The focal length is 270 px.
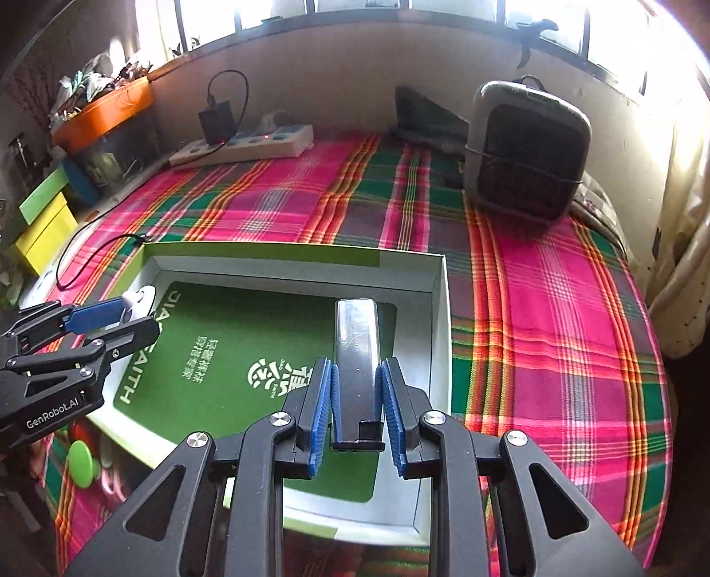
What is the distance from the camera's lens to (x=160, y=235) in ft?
0.807

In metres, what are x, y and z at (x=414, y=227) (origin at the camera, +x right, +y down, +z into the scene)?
(0.052, -0.060, 0.223)

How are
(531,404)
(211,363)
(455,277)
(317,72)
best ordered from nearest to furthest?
(531,404), (211,363), (455,277), (317,72)

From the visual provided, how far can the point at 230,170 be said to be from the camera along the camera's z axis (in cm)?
32.7

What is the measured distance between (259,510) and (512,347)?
0.540 feet

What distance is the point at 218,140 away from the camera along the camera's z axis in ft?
1.135

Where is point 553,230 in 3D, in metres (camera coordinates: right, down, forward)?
(0.212, -0.071, 0.226)

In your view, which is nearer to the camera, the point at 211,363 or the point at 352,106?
the point at 211,363

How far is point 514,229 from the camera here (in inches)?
8.79

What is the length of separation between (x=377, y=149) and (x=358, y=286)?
0.253 meters

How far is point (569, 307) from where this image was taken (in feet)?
0.549

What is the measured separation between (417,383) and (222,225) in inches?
8.92

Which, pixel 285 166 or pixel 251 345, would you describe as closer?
pixel 251 345

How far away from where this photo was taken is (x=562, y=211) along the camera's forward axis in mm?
193

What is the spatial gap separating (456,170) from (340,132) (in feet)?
0.672

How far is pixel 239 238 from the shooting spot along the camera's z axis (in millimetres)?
228

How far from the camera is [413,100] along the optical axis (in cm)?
30.5

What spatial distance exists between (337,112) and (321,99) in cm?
3.6

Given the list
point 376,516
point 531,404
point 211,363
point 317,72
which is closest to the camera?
point 376,516

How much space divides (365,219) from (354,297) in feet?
0.289

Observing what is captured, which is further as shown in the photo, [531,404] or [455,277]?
[455,277]

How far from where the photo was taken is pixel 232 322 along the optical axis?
6.72 inches

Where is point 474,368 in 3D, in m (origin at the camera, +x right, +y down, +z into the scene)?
(0.072, 0.041, 0.146)
